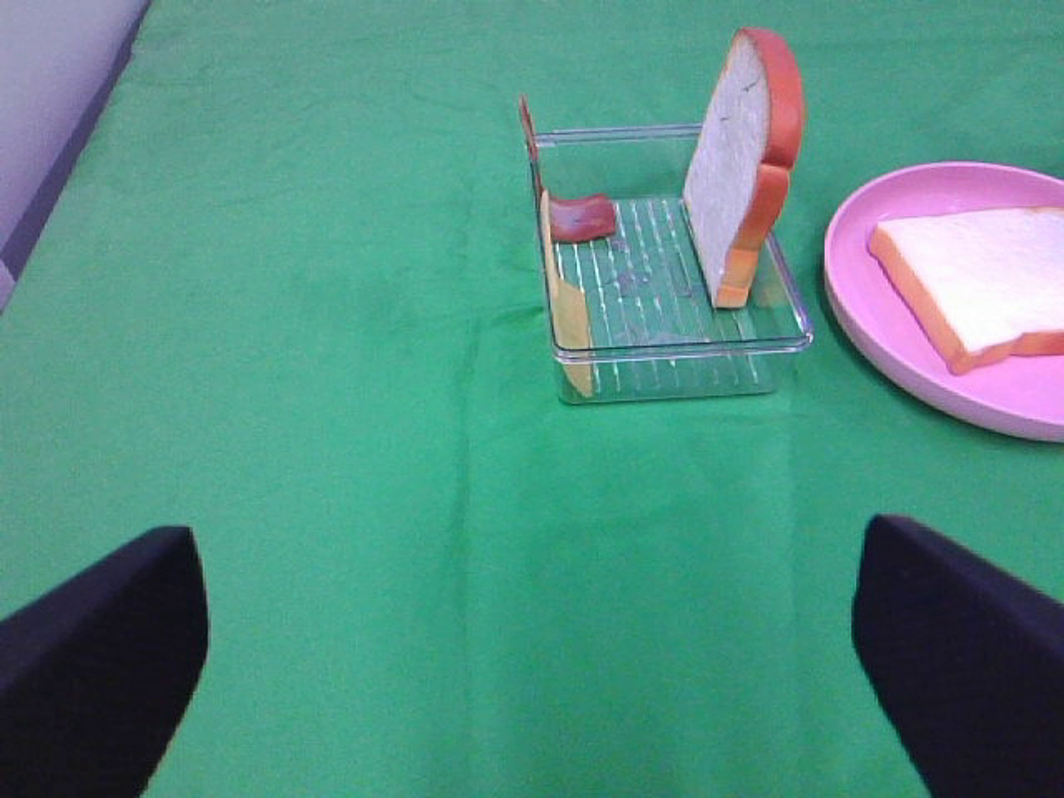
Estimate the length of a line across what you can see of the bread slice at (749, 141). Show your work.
Actual span ≈ 13.7 cm
Edge pixels: (706, 278), (782, 39)
Apparent span = √((782 - 706)² + (278 - 39)²) = 251 px
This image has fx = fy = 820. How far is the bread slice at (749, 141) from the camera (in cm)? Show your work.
Depth = focal length × actual span / apparent span = 820 × 13.7 / 251 = 44.8 cm
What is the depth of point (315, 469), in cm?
41.9
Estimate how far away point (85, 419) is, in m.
0.44
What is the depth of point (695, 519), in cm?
40.1
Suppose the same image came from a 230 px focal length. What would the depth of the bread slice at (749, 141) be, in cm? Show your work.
Depth = focal length × actual span / apparent span = 230 × 13.7 / 251 = 12.6 cm
